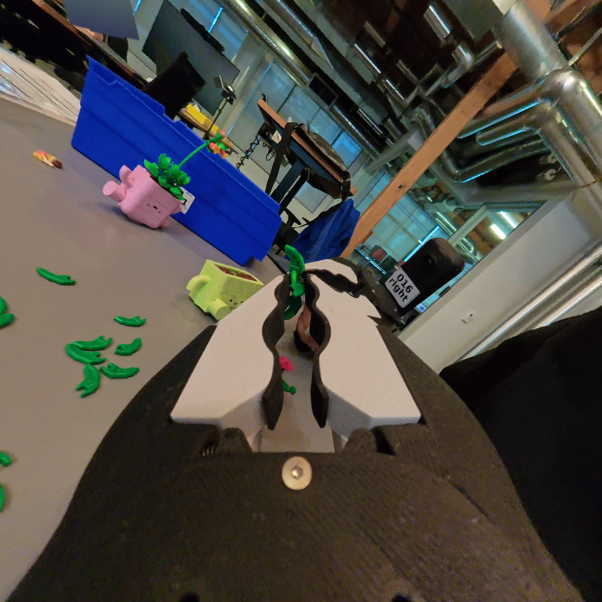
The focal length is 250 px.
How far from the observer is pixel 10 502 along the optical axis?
3.45 inches

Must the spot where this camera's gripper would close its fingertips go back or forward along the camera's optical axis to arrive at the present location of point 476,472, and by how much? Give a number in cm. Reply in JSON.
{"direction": "back", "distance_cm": 9.9}

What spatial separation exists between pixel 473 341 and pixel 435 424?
3.48 m

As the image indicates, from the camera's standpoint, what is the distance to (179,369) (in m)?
0.08

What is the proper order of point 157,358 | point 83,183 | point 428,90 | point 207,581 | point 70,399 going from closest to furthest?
point 207,581
point 70,399
point 157,358
point 83,183
point 428,90

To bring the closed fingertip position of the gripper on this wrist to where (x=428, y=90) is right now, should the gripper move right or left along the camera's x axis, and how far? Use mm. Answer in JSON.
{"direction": "right", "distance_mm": 1617}

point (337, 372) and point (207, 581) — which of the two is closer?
point (207, 581)

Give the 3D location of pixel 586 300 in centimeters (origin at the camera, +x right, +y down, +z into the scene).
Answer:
(253.4, -0.4, 223.9)

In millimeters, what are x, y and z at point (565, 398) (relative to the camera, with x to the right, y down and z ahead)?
(246, 90, 235)

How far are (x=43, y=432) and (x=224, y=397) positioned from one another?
0.326ft

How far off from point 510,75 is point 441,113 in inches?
44.59

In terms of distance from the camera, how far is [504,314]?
9.133 feet

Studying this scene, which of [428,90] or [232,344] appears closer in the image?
[232,344]

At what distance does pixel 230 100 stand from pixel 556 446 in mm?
4007

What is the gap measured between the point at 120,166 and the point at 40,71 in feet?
1.22

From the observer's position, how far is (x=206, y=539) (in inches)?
1.65

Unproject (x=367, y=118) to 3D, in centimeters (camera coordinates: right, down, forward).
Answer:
(124.1, -341.3, 472.8)

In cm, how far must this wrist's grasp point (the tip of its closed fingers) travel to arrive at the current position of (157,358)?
11.3

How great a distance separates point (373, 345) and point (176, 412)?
62 millimetres

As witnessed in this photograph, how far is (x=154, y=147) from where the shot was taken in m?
0.33

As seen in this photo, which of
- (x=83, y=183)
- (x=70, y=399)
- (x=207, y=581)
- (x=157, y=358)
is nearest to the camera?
(x=207, y=581)

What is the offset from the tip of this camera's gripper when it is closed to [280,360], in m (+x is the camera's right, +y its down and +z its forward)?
(-0.019, 0.072, 0.091)

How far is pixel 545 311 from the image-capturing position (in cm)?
243.1

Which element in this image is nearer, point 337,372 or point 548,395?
point 337,372

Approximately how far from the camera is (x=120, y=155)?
33.3 cm

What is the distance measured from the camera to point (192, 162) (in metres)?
0.34

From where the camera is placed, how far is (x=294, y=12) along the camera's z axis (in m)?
3.95
